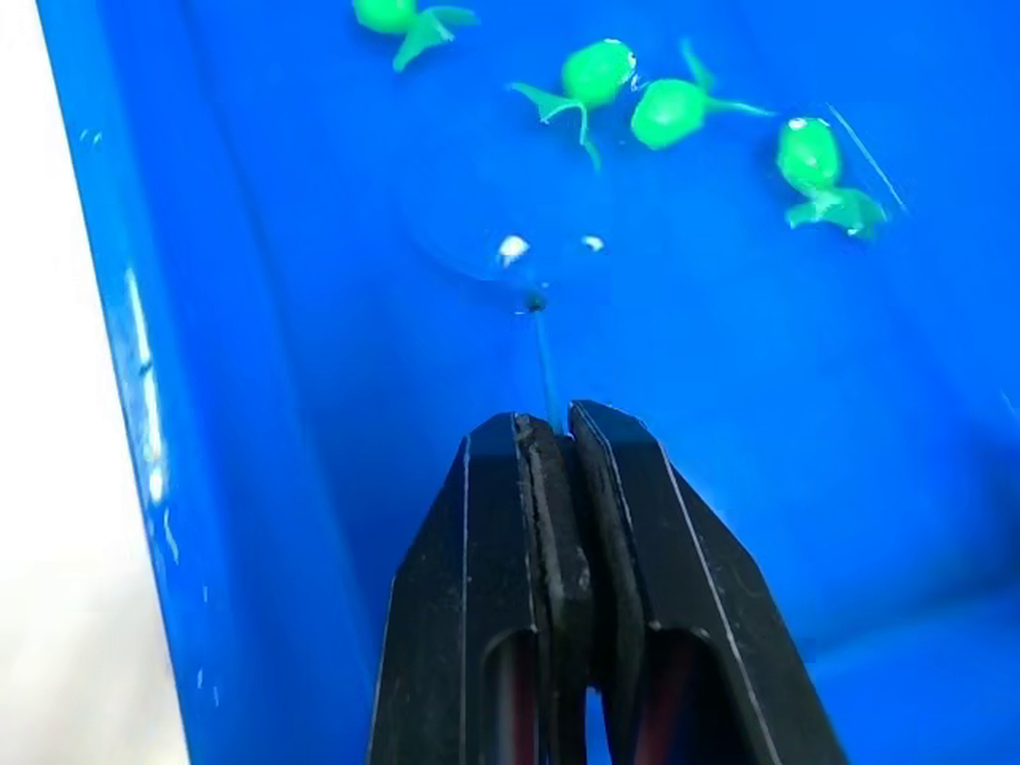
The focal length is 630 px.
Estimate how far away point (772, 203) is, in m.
0.174
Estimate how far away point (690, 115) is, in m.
0.172
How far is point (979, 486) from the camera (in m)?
0.156
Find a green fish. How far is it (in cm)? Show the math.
Location: (808, 160)
Endpoints: (781, 131), (845, 230)
Size in pixels = √((845 - 781)² + (230 - 131)²) = 118 px
Physical size ≈ 3.3 cm
Depth = focal length · physical size / size in pixels = 630 · 3.3 / 118 = 17.6 cm
